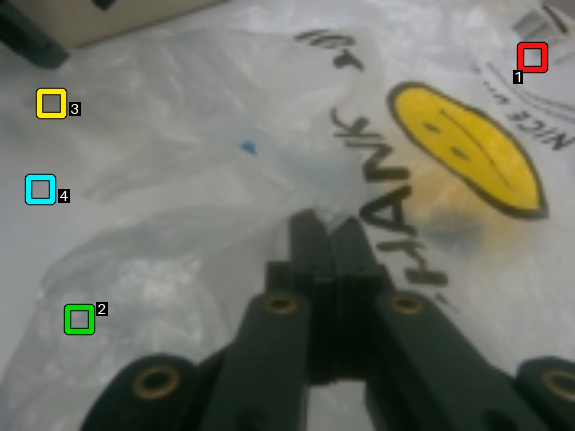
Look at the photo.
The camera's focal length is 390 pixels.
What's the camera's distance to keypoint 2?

0.17 meters.

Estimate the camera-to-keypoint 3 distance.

0.29 meters.

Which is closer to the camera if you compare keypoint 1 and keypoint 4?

Keypoint 4.

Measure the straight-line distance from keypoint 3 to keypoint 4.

0.09 meters.

